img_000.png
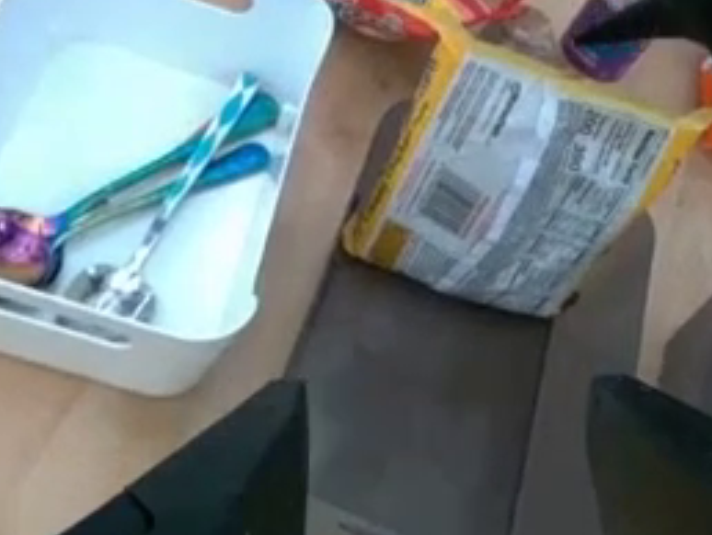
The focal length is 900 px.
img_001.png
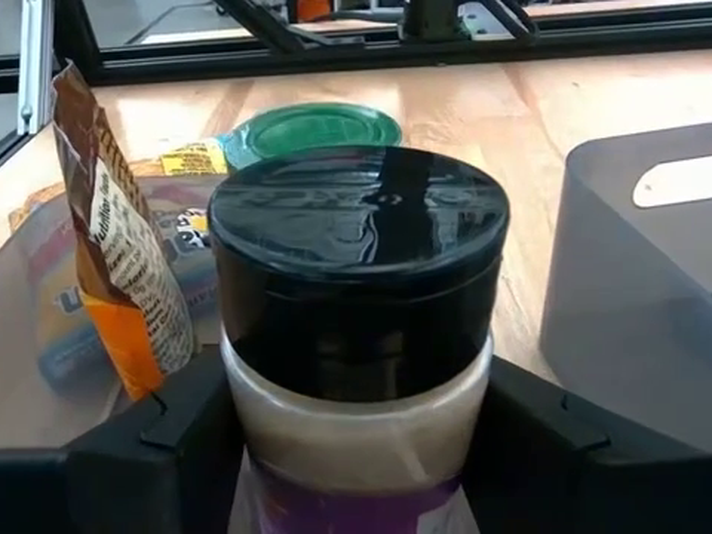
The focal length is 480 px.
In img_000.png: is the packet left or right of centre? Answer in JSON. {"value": "right"}
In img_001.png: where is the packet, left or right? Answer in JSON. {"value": "left"}
